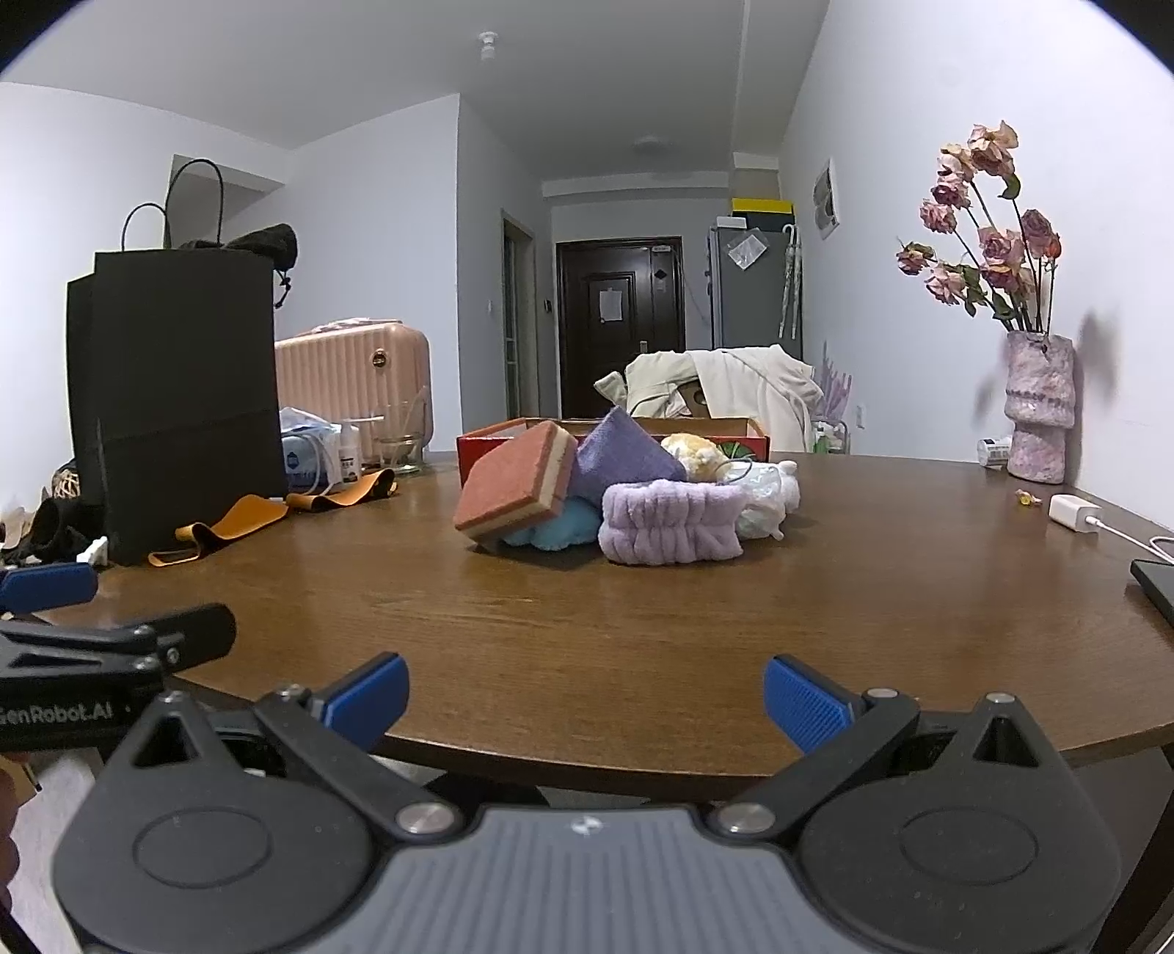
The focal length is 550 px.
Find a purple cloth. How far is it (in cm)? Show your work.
Position in the image: (617, 452)
Opposite edges: (593, 503), (654, 438)
Apparent size = √((654 - 593)² + (503 - 438)²) = 89 px
Real size ≈ 6.7 cm
Depth = focal length · real size / apparent size = 550 · 6.7 / 89 = 41.4 cm
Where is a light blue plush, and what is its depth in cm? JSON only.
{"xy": [580, 521], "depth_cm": 42.5}
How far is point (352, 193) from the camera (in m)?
2.73
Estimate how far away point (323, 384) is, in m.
0.80
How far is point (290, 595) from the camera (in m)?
0.35
